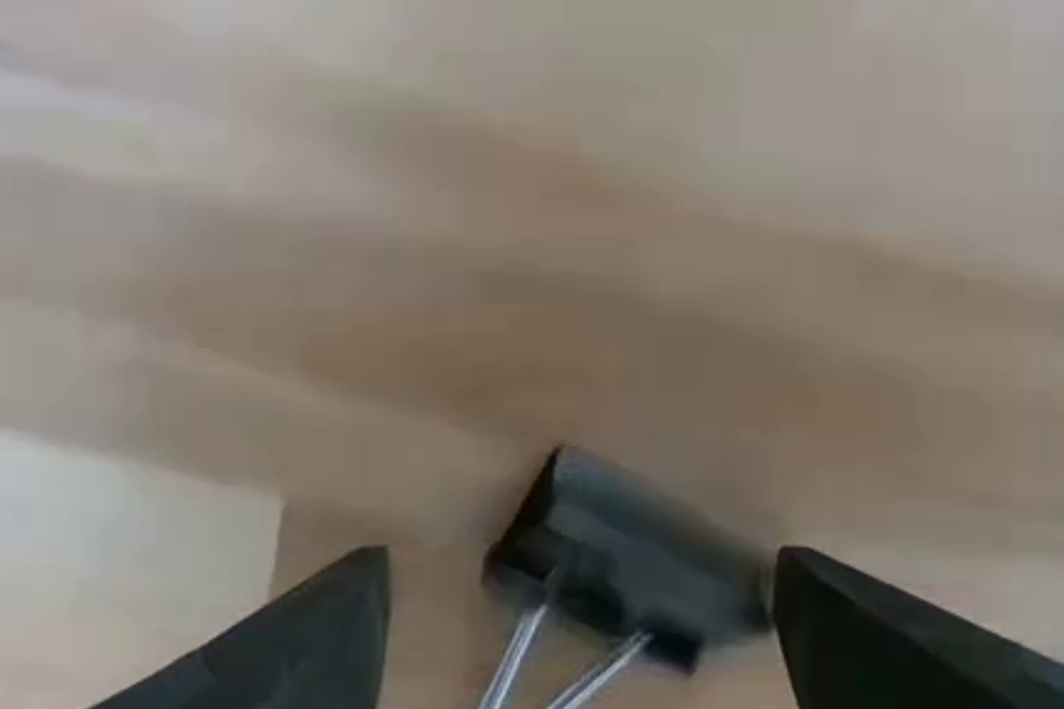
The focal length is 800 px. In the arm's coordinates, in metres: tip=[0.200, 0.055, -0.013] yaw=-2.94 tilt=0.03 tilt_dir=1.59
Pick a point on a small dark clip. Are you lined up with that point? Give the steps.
Small dark clip: pixel (631, 577)
Where the gripper would land: (594, 571)
Offset right in the picture ≈ 0.005 m
Offset up in the picture ≈ 0.000 m
Picture right, in the arm's axes = (cos(yaw), sin(yaw)) = (cos(-2.94), sin(-2.94)) = (-0.980, -0.200)
Picture up, in the arm's axes = (-sin(yaw), cos(yaw)) = (0.200, -0.980)
Move = offset right * picture right + offset up * picture up = 0.005 * (-0.980, -0.200) + 0.000 * (0.200, -0.980) = (-0.005, -0.001) m
New position = tip + move = (0.200, 0.055) + (-0.005, -0.001) = (0.195, 0.054) m
Distance to move = sqrt((-0.005)^2 + (-0.001)^2) = 0.005 m
Lined up (within 0.02 m)? 0.005 < 0.02, so yes
